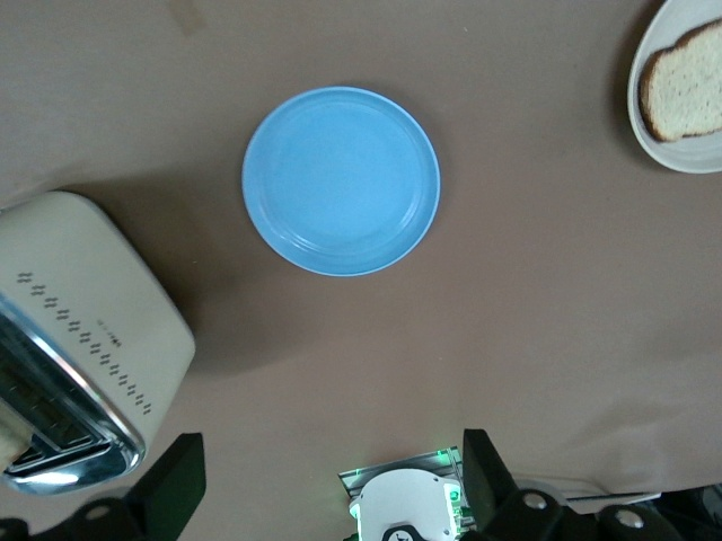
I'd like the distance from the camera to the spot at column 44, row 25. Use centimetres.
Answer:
38 cm
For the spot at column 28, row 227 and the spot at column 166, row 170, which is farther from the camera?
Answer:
the spot at column 166, row 170
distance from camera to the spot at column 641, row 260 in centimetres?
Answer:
52 cm
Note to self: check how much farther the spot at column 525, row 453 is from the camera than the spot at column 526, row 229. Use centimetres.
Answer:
19 cm
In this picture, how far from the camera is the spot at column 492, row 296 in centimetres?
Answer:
54 cm
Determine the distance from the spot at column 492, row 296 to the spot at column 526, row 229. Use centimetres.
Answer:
9 cm
